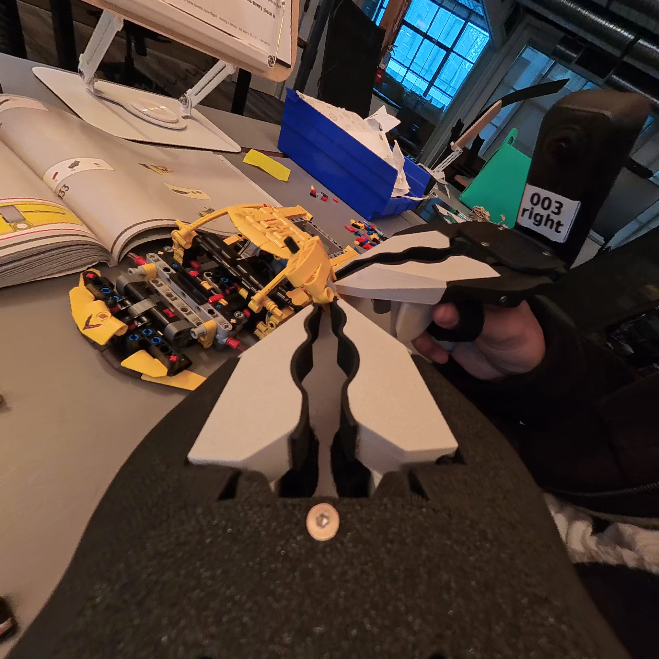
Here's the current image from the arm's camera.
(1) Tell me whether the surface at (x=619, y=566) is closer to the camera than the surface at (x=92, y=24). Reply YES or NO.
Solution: YES
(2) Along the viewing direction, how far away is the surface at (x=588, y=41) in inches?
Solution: approximately 168.9 in
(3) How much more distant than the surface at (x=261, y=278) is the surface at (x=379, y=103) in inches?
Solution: approximately 166.8 in
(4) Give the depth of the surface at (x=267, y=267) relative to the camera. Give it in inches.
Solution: approximately 9.1 in
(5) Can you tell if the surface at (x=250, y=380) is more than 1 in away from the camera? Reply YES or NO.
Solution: YES
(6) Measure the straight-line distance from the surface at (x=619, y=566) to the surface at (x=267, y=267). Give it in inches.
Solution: approximately 11.8 in
